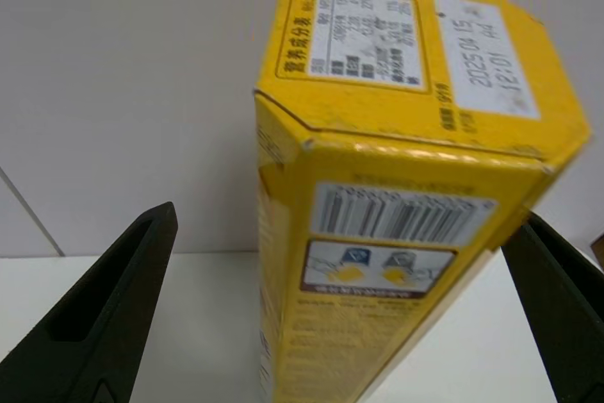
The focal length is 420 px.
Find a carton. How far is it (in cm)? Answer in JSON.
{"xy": [398, 134], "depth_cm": 6.5}
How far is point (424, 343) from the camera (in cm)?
27.5
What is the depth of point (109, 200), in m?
0.243
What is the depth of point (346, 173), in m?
0.068
